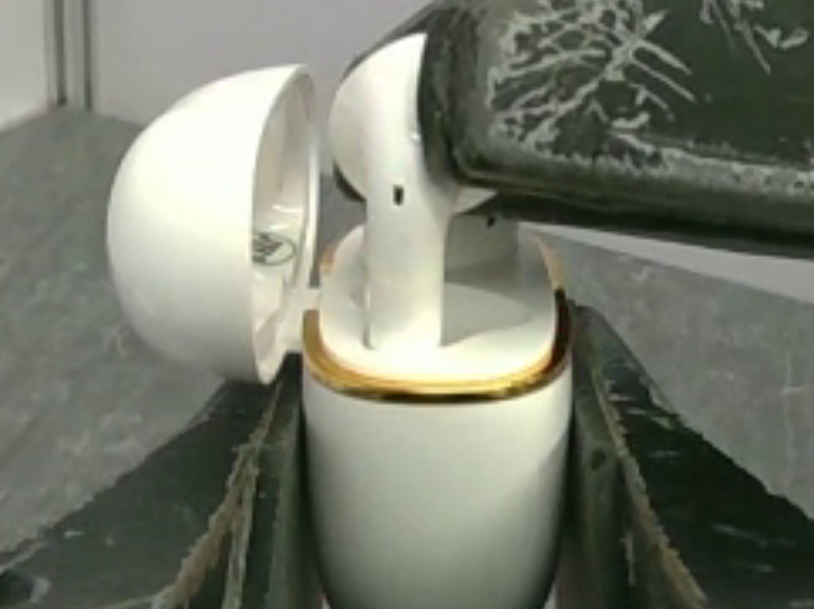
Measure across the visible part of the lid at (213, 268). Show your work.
Physical span ≈ 2.5 cm
Edges: (213, 85), (213, 371)
Apparent span = 371 − 85 = 286 px
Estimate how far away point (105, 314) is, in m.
0.720
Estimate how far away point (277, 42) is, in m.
0.951
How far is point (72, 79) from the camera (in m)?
1.032
